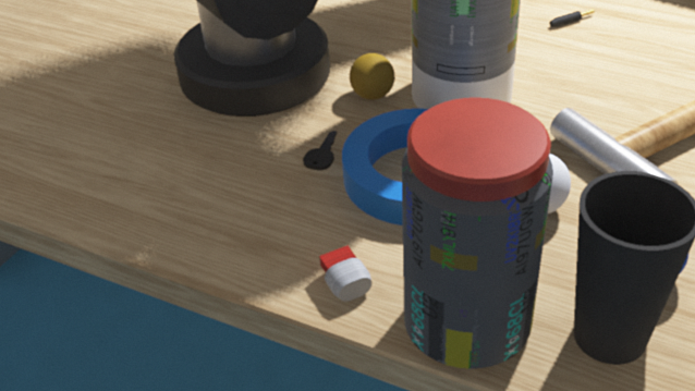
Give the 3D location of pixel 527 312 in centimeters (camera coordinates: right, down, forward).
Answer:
(10.6, 6.9, 48.8)

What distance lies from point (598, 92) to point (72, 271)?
4.364ft

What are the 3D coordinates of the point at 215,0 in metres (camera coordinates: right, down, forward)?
(-0.100, -0.147, 0.638)

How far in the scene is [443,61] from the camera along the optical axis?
2.182ft

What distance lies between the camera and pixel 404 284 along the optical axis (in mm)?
502

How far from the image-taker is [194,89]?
2.361 feet

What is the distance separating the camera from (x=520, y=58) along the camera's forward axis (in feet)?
2.53

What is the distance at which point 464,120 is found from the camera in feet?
1.47

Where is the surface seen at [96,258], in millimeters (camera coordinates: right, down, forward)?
(-180, 45, 609)

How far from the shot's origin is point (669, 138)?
2.102ft

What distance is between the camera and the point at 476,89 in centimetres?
67.7

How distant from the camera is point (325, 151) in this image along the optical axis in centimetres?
67.2

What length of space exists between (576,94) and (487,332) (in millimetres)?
319

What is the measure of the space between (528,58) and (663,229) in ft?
1.07

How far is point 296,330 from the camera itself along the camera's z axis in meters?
0.55
